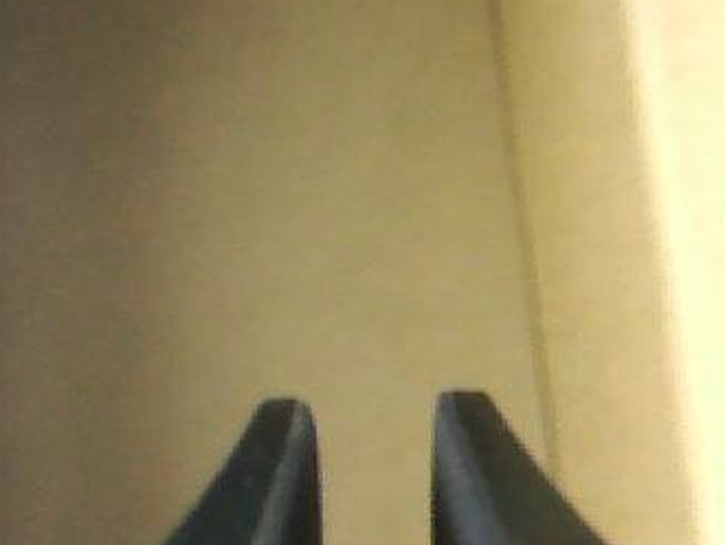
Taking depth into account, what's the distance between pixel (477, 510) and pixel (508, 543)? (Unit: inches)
approximately 0.2 in
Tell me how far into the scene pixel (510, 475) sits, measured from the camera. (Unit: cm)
approximately 9.8 cm
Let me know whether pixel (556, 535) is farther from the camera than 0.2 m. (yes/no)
no
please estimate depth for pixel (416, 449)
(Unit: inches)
approximately 12.5 in
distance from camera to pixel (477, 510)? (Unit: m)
approximately 0.092 m
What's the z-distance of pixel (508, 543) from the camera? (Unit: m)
approximately 0.087 m
